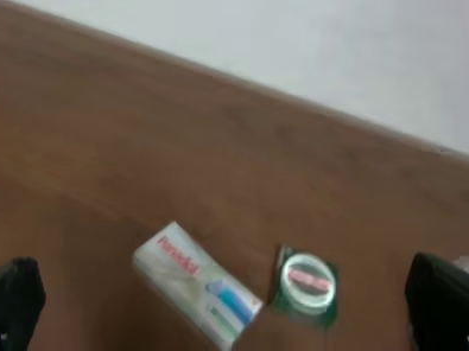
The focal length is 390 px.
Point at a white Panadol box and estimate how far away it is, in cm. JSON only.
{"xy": [195, 284], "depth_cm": 35.3}
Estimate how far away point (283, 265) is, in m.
0.40
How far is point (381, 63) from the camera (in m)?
0.61
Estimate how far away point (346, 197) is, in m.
0.53
